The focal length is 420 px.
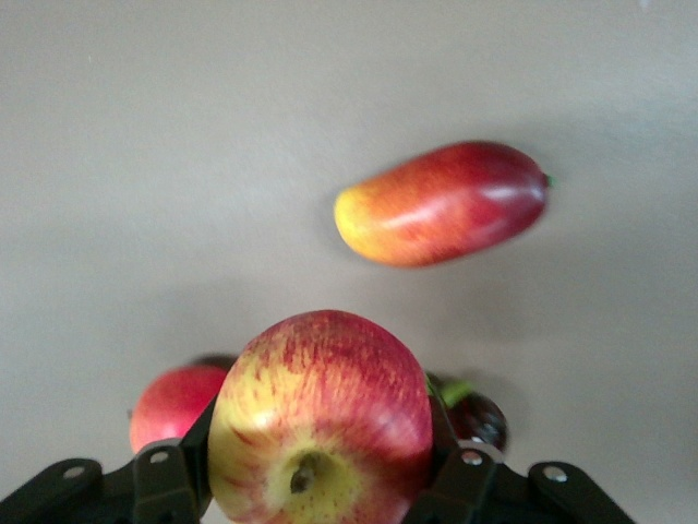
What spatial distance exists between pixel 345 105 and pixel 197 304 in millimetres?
180

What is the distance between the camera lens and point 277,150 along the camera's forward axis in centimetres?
28.5

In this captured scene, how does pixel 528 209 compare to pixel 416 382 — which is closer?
pixel 416 382

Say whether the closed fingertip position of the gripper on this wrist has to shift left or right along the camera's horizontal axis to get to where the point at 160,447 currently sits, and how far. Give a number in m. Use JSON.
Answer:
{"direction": "left", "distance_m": 0.042}

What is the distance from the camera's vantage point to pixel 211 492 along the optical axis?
0.13m

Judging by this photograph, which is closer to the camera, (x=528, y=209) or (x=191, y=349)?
(x=528, y=209)

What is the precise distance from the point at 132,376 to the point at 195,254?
121 mm

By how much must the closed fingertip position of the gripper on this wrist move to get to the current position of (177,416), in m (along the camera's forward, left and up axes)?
(0.103, 0.101, -0.033)

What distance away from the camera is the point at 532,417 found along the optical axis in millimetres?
303

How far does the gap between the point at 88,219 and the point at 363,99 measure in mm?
223

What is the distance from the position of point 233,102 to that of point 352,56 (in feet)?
0.28

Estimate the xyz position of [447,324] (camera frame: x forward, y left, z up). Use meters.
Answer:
(0.296, -0.067, -0.041)

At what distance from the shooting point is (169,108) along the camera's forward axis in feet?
0.95

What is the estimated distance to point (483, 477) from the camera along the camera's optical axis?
0.10m

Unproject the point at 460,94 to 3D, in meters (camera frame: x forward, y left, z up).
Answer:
(0.262, -0.067, 0.107)

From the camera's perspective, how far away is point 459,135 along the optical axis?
0.27 m

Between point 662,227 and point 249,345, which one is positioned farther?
point 662,227

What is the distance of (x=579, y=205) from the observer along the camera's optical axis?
26.7 cm

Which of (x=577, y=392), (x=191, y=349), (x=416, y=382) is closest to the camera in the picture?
(x=416, y=382)

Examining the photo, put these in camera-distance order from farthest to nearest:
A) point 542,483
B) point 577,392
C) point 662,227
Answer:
point 577,392 → point 662,227 → point 542,483

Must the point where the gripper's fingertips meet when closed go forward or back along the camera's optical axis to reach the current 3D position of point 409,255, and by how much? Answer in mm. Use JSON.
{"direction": "forward", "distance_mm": 80}

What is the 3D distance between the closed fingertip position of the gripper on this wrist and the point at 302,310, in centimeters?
15.0

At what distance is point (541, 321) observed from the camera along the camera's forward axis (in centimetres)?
28.7

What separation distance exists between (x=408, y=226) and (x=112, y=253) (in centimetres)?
23.1

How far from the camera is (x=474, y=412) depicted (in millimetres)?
264

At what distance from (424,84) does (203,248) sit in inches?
7.46

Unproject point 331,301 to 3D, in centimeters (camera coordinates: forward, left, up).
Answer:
(30.4, 1.5, -2.5)
